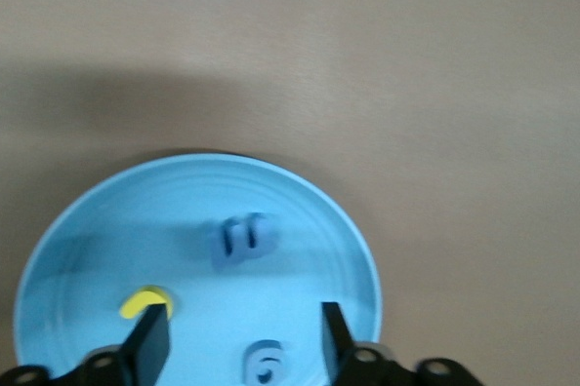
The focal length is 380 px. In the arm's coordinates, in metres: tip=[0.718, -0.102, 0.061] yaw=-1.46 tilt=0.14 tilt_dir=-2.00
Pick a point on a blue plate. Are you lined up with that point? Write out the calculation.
Blue plate: pixel (138, 231)
Spot straight below the gripper: (239, 265)
Offset right in the picture ≈ -0.055 m
Offset up in the picture ≈ 0.023 m
Picture right, in the arm's axes = (cos(yaw), sin(yaw)) = (cos(-1.46), sin(-1.46)) = (0.111, -0.994)
Picture up, in the arm's axes = (-sin(yaw), cos(yaw)) = (0.994, 0.111)
Move = offset right × picture right + offset up × picture up = -0.055 × (0.111, -0.994) + 0.023 × (0.994, 0.111) = (0.017, 0.057) m
Goal = tip + move = (0.718, -0.102) + (0.017, 0.057) = (0.735, -0.045) m
Length of the move = √(0.017² + 0.057²) = 0.059 m
Lined up (within 0.02 m)? 0.059 ≥ 0.02, so no
